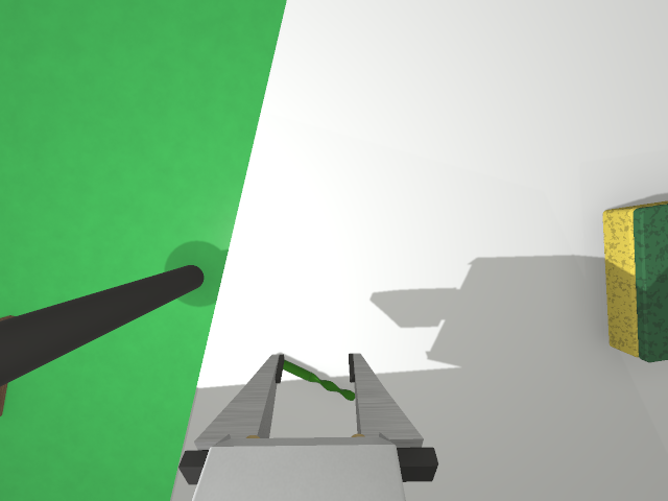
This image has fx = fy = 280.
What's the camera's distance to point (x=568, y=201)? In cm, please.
20.4

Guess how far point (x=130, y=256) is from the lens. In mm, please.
997

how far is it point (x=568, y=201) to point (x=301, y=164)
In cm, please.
19.5

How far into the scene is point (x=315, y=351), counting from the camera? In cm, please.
20.8

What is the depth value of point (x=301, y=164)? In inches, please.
7.7

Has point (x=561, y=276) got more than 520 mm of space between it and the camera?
no

